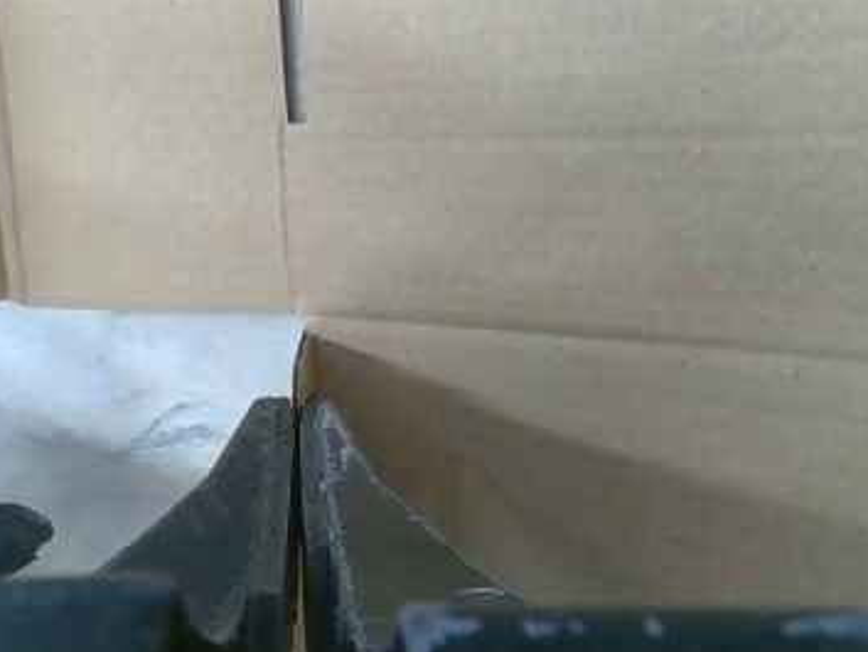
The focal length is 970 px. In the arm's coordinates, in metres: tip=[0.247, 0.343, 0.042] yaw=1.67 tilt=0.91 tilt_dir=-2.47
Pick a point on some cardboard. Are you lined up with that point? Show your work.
Cardboard: pixel (662, 205)
Going straight down, the gripper lands at: (379, 390)
Error right in the picture ~ 0.046 m
Error up in the picture ~ 0.035 m
Picture right, in the arm's axes = (cos(yaw), sin(yaw)) = (cos(1.67), sin(1.67)) = (-0.099, 0.995)
Picture up, in the arm's axes = (-sin(yaw), cos(yaw)) = (-0.995, -0.099)
Move = error right * picture right + error up * picture up = 0.046 * (-0.099, 0.995) + 0.035 * (-0.995, -0.099) = (-0.039, 0.042) m
Goal = tip + move = (0.247, 0.343) + (-0.039, 0.042) = (0.208, 0.385) m
Length of the move = sqrt((-0.039)**2 + 0.042**2) = 0.057 m
Lined up (within 0.02 m)? 0.057 >= 0.02, so no
